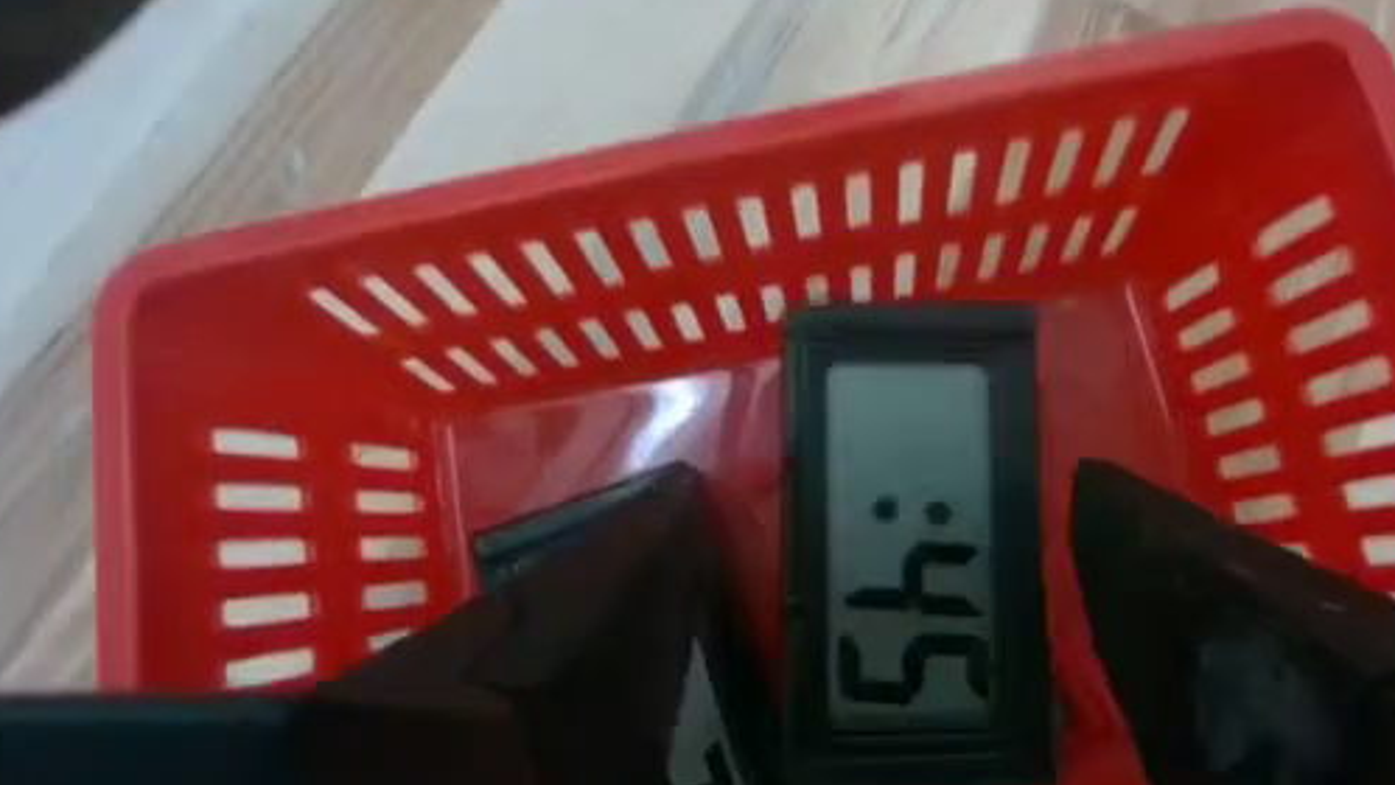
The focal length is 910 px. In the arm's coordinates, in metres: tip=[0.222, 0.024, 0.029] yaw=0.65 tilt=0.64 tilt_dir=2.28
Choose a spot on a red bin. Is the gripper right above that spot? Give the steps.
Red bin: pixel (1315, 363)
Going straight down, the gripper lands at: (889, 529)
Gap right in the image ≈ 0.057 m
Gap up in the image ≈ 0.019 m
Image right, in the arm's axes = (cos(yaw), sin(yaw)) = (cos(0.65), sin(0.65)) = (0.796, 0.605)
Image up, in the arm's axes = (-sin(yaw), cos(yaw)) = (-0.605, 0.796)
Move = gap right × image right + gap up × image up = 0.057 × (0.796, 0.605) + 0.019 × (-0.605, 0.796) = (0.034, 0.050) m
Target = tip + move = (0.222, 0.024) + (0.034, 0.050) = (0.256, 0.074) m
Length of the move = √(0.034² + 0.050²) = 0.060 m
Lined up (within 0.02 m)? 0.060 ≥ 0.02, so no
